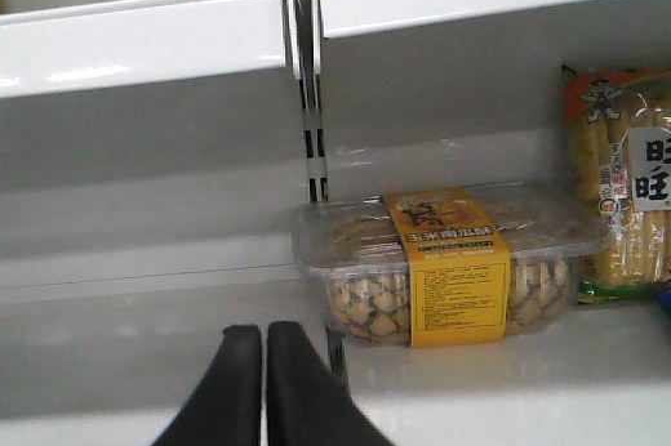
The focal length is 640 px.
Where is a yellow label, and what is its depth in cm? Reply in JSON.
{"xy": [445, 263], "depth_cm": 46.7}
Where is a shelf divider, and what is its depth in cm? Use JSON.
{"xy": [310, 116], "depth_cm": 59.9}
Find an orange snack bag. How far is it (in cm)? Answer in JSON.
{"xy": [620, 199], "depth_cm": 52.9}
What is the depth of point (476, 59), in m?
0.57
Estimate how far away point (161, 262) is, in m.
0.66
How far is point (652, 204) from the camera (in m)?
0.53
